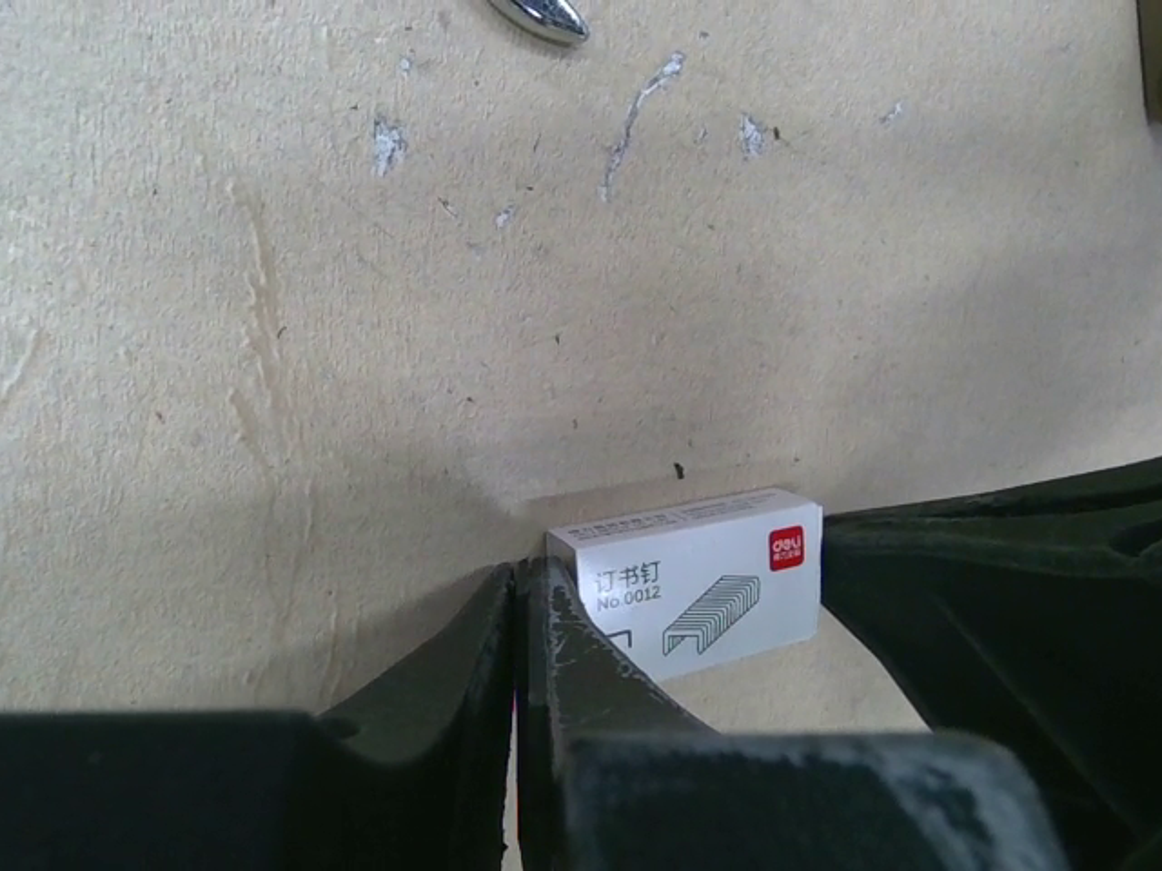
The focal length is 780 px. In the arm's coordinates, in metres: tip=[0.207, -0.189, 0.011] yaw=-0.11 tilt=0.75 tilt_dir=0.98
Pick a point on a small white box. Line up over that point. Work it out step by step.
Small white box: at (701, 570)
Where the gripper would land: (522, 568)
Offset right in the picture ≈ 0.031 m
Offset up in the picture ≈ 0.000 m
Picture right, in the arm's axes = (cos(yaw), sin(yaw)) = (cos(-0.11), sin(-0.11)) = (0.994, -0.110)
Picture up, in the arm's axes = (-sin(yaw), cos(yaw)) = (0.110, 0.994)
Move = offset right × picture right + offset up × picture up = 0.031 × (0.994, -0.110) + 0.000 × (0.110, 0.994) = (0.031, -0.003) m
New position = tip + move = (0.207, -0.189) + (0.031, -0.003) = (0.238, -0.192) m
Distance to move = √(0.031² + (-0.003)²) = 0.031 m
Already lined up (within 0.02 m)? 0.031 ≥ 0.02, so no
